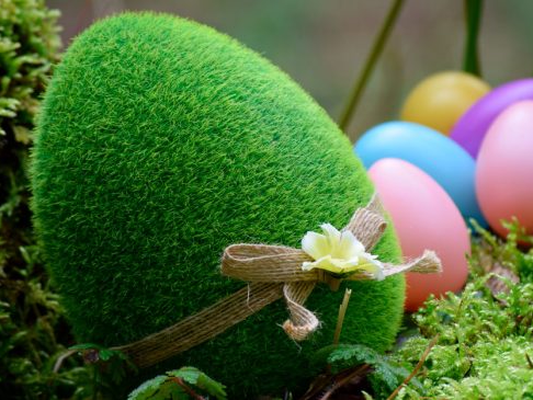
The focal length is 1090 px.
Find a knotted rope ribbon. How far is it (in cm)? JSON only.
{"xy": [268, 288], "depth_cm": 37.1}
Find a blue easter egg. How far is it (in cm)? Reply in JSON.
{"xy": [426, 159], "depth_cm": 49.2}
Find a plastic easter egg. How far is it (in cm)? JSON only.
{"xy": [423, 227], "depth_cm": 43.4}
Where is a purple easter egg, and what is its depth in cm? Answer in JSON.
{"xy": [505, 99], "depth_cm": 52.7}
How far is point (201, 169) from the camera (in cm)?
37.1
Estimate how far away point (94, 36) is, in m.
0.386
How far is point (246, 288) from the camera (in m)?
0.370
